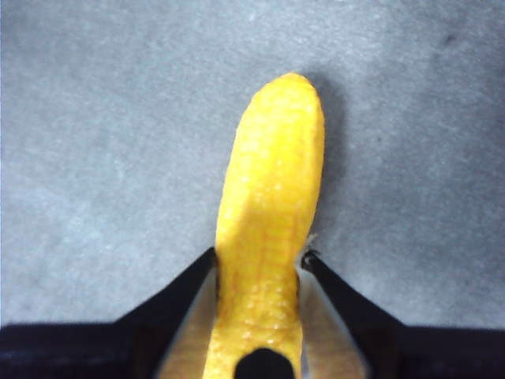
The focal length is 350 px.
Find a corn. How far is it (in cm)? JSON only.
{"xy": [272, 181], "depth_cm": 11.7}
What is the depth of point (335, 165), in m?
0.148
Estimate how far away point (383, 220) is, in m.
0.146
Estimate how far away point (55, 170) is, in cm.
17.0
